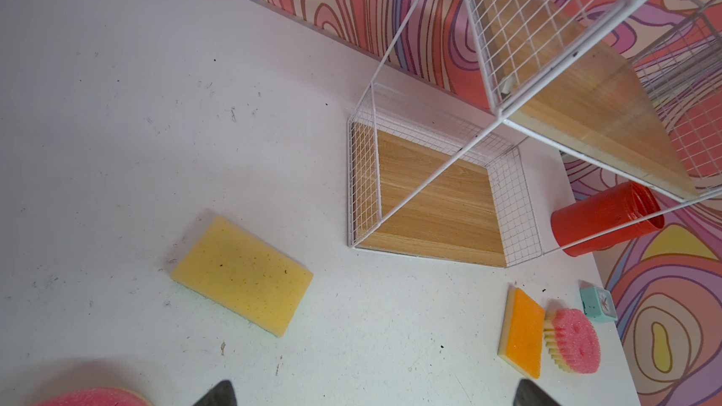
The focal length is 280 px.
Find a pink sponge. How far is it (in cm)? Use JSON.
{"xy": [570, 333], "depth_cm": 47.4}
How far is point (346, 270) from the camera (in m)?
0.359
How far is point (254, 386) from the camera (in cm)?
27.4
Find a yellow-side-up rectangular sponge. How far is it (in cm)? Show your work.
Location: (232, 268)
Endpoints: (194, 246), (299, 303)
Size in the image = sqrt((299 - 194)**2 + (303 - 246)**2) = 119 px
True size ~ 11.3 cm
Distance from the camera = focal length * true size / size in the image = 280 * 11.3 / 119 = 26.6 cm
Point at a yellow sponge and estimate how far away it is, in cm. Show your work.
Location: (521, 333)
Endpoints: (518, 370), (526, 294)
Size in the image = sqrt((526 - 518)**2 + (370 - 294)**2) = 76 px
True size ~ 11.8 cm
Distance from the camera = focal length * true size / size in the image = 280 * 11.8 / 76 = 43.5 cm
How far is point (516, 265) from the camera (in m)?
0.514
